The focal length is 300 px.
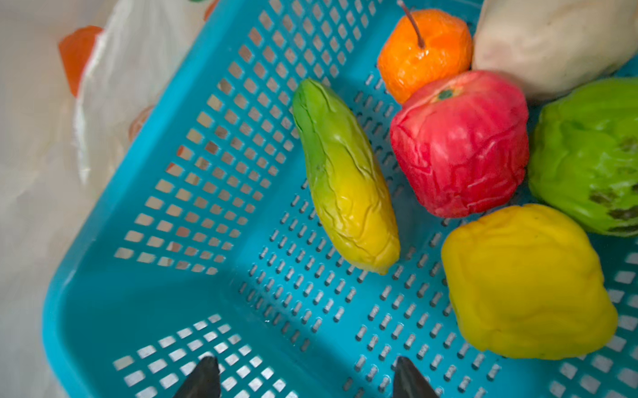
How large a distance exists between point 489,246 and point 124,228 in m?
0.187

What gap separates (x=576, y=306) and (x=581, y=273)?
0.013 metres

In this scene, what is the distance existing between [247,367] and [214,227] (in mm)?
88

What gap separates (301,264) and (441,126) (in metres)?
0.131

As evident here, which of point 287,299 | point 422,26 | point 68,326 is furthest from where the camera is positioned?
point 287,299

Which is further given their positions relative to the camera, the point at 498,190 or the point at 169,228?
the point at 169,228

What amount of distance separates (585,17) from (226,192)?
213mm

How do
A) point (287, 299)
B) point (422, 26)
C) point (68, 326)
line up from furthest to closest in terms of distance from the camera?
point (287, 299), point (422, 26), point (68, 326)

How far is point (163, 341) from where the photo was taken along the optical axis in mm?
179

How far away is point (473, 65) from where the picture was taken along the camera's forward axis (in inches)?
7.21

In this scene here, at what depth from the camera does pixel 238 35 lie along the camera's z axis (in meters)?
0.162

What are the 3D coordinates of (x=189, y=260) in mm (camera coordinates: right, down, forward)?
(-90, 40, 205)

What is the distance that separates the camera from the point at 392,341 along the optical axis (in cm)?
19.8

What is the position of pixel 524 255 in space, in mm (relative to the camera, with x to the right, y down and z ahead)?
(89, 23, 135)

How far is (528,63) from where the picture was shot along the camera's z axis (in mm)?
160

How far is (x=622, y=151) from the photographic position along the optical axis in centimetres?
12.5

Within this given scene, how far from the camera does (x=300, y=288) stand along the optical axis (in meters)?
0.220

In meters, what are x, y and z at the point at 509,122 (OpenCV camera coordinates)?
(0.085, -0.032, 0.138)

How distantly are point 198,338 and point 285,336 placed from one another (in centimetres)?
6.0

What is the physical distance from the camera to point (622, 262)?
6.47 inches

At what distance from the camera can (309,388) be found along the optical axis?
201 millimetres

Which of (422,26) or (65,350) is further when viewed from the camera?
(422,26)

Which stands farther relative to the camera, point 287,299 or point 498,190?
point 287,299
